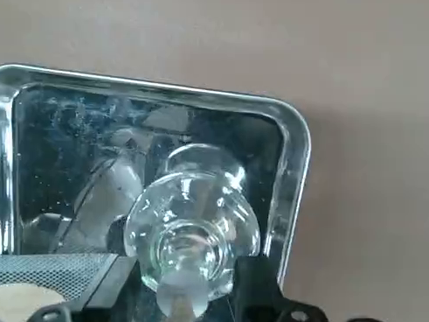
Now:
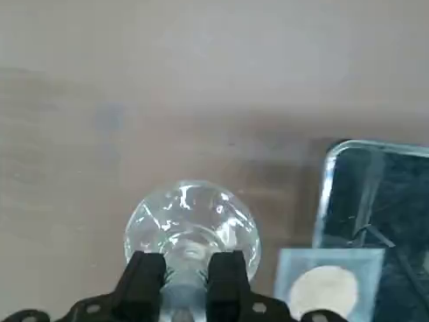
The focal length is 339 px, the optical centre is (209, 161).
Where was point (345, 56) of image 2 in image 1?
out of view
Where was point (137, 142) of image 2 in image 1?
out of view
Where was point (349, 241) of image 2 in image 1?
[60, 242]
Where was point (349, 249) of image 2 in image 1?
[51, 255]
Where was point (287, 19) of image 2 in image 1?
out of view
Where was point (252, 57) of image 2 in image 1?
out of view
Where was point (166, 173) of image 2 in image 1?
out of view
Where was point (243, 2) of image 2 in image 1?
out of view
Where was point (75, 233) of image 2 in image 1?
out of view
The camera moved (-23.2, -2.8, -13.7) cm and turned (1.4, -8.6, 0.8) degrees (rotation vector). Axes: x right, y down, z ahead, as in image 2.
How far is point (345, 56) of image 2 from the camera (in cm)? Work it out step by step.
Same point in image 1: out of view, so can't triangulate
Estimated depth ≈ 35.3 cm
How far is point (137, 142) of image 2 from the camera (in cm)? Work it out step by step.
Same point in image 1: out of view, so can't triangulate
Estimated depth ≈ 41.4 cm
